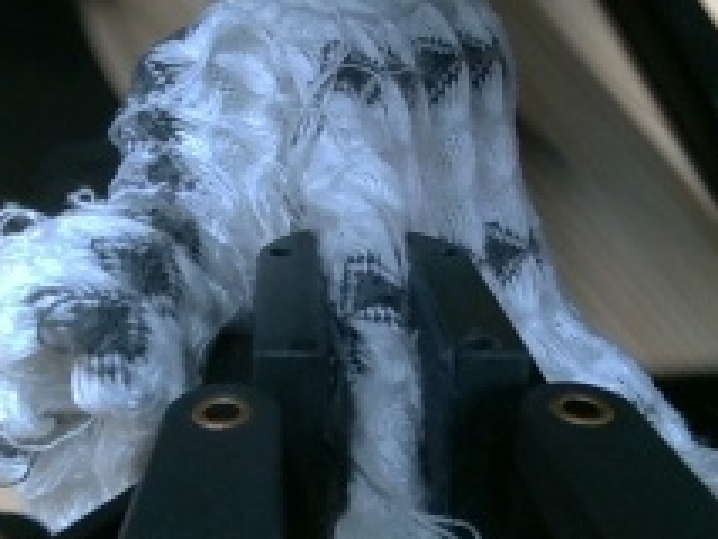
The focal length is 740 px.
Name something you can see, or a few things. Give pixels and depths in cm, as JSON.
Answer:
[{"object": "frayed black-and-white cloth", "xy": [291, 156], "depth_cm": 9.7}]

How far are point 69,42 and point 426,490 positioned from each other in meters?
0.11

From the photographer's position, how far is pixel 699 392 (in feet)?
0.54

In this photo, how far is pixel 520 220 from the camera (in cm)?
12.2

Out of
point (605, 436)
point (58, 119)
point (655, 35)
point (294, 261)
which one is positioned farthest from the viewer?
point (655, 35)

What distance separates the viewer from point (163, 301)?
8.1cm

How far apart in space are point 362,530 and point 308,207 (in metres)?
0.04

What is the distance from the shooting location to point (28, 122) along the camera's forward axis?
0.379ft

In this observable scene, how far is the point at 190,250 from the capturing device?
87mm

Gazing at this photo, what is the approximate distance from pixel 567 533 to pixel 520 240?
0.07 metres

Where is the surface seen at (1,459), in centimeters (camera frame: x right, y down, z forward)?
(-4.1, 2.2, 8.1)

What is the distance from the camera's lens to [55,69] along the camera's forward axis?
0.431ft

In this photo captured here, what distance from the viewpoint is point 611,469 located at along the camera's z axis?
6.3cm

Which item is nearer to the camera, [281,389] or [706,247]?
[281,389]

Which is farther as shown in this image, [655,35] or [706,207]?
[655,35]

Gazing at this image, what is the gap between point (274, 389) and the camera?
0.242 feet

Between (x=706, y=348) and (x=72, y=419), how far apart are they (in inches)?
5.78

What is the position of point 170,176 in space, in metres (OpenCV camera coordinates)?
(-0.024, -0.012, 0.092)
